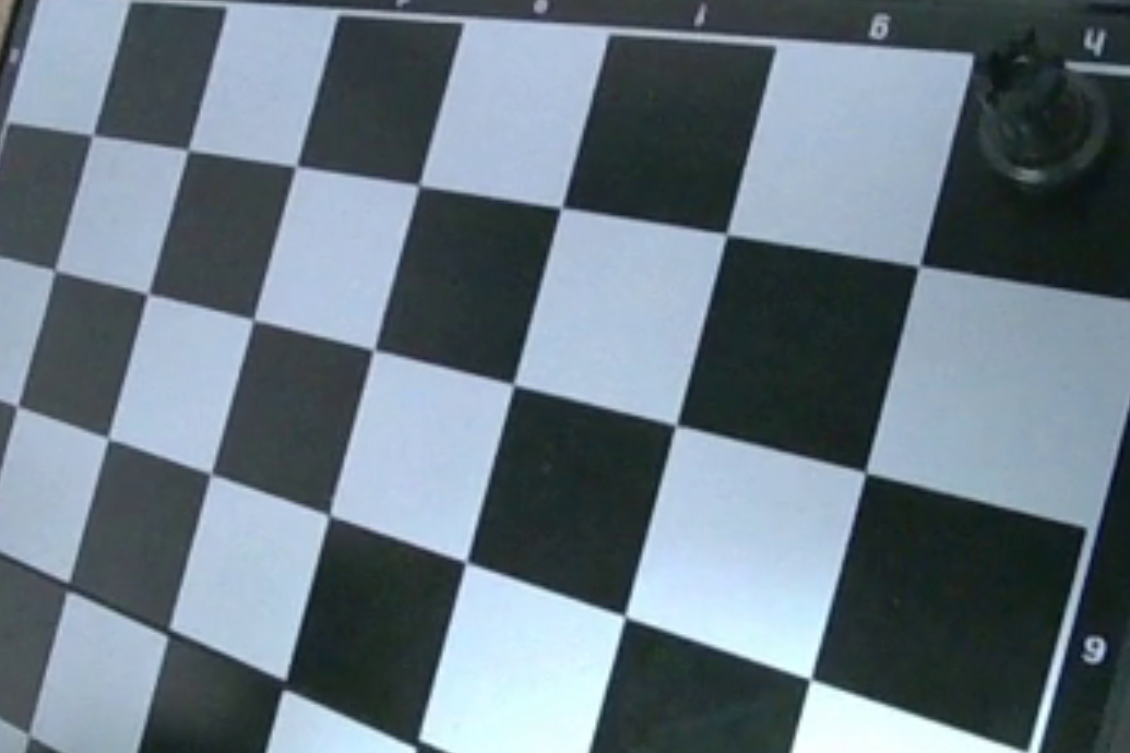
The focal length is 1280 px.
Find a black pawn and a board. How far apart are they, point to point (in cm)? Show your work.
Black pawn: pixel (1036, 106), depth ≈ 16.6 cm
Board: pixel (522, 417), depth ≈ 21.9 cm
Offset across the image ≈ 7.9 cm
Depth offset = 21.9 − 16.6 = 5.3 cm
Distance = √(offset across the image² + depth offset²) = √(7.9² + 5.3²) = 9.5 cm
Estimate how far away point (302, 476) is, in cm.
24.2
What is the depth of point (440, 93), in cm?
23.9
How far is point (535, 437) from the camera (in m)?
0.218
